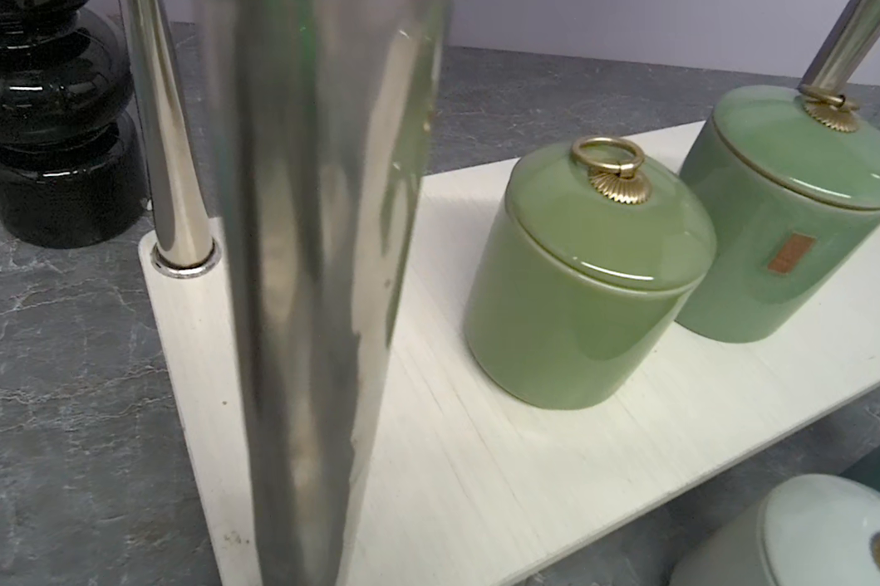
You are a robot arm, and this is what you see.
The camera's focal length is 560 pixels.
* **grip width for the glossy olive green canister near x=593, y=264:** 6.8 centimeters.
